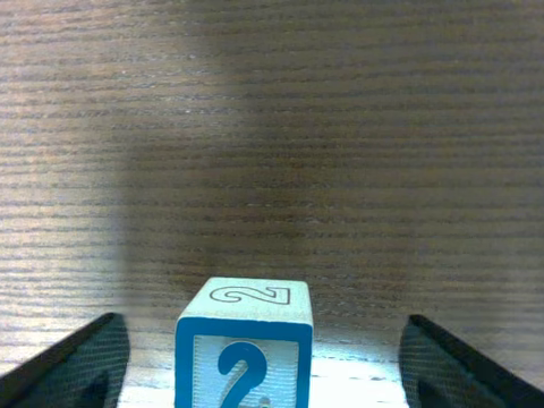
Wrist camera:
**The point at (358,156) — depth? Use cm. Leave out the unit.**
10.6

**How far does the camera sit from the point at (40,362)? Use cm. Leave out the unit.**
6.5

**If I drew a straight line from the point at (40,362) to the point at (116,139), how long would it be? Use cm. Leave out the unit.**
6.6

**Of the two, the point at (116,139) and the point at (264,328), which one is farther back?**
point at (116,139)

**Tell which is farther away: the point at (249,374) or the point at (209,252).**
point at (209,252)

**How far from the camera would you say the point at (1,64) is? Use cm. Leave out the unit.**
11.0

